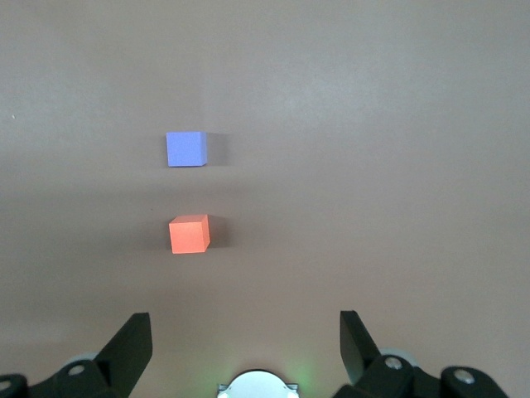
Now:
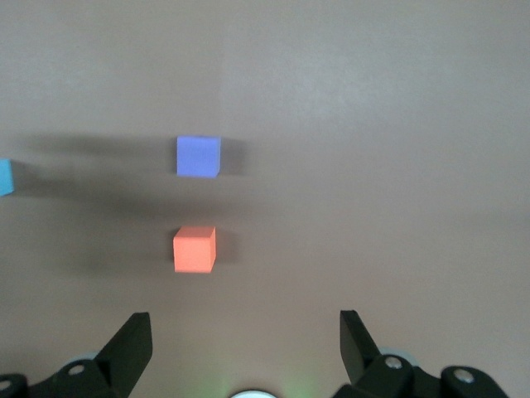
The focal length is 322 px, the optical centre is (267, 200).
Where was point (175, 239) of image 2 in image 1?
[170, 224]
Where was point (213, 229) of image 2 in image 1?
[205, 215]
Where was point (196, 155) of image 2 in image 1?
[184, 146]
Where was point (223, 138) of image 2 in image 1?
[210, 133]
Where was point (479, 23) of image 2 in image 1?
[422, 13]
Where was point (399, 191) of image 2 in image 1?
[371, 166]
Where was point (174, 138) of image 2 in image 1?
[163, 134]
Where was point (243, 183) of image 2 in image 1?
[229, 171]
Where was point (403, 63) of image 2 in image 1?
[360, 52]
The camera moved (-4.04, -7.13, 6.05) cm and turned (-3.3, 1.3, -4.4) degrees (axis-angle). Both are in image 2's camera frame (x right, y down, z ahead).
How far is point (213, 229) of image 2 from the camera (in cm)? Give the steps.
Match in image 1: (205, 215)
Lens distortion: small
Without the rotation = (205, 215) rotated by (3.3, -1.3, 4.4) degrees = (197, 191)
Parallax in y = 191 − 229 = -38 px
Pixels from centre = 191 − 200 = -9 px
Depth = (focal length × move down − pixels from centre × move ahead) / parallax = (322 × (-7.13) − (-9) × 6.05) / (-38) = (-2295.86 − (-54.45)) / (-38) = -2241.41 / (-38) = 59.0 cm
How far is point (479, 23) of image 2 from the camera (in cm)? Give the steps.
Match in image 1: (422, 13)
Lens distortion: small
Without the rotation = (422, 13) rotated by (3.3, -1.3, 4.4) degrees = (433, 2)
Parallax in x = 433 − 479 = -46 px
Pixels from centre = 433 − 267 = 166 px
Depth = (focal length × move right − pixels from centre × move ahead) / parallax = (322 × (-4.04) − 166 × 6.05) / (-46) = (-1300.88 − 1004.3) / (-46) = -2305.18 / (-46) = 50.1 cm
